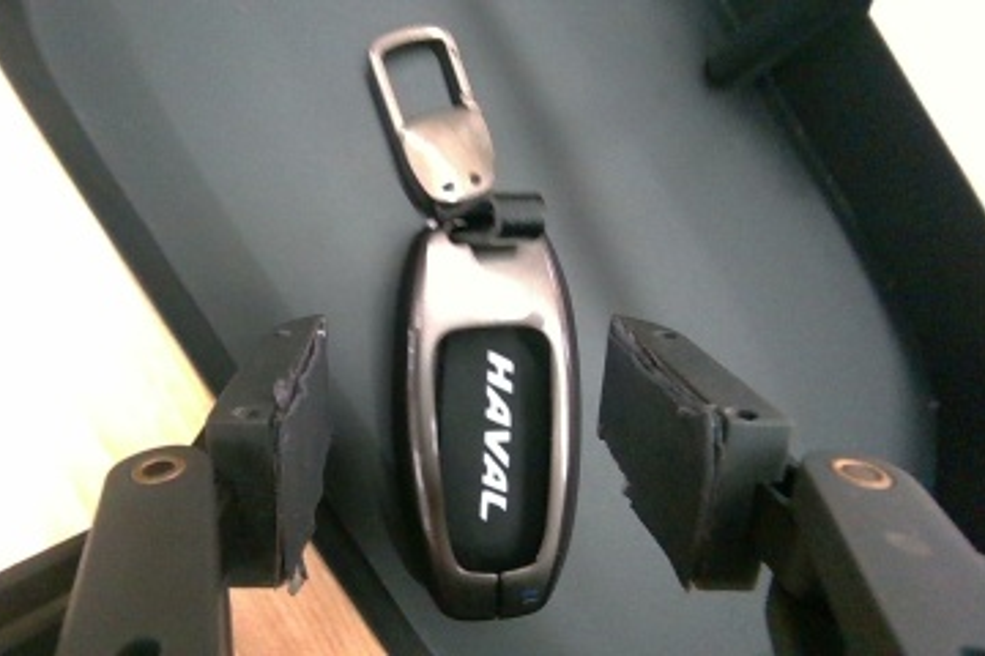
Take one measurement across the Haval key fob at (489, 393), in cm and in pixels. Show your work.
Real span ~ 12.8 cm
Edge pixels: (460, 67), (509, 615)
Span in pixels = sqrt((509 - 460)**2 + (615 - 67)**2) = 550 px
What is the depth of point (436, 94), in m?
0.144
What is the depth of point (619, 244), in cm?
14.8
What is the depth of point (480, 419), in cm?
11.8
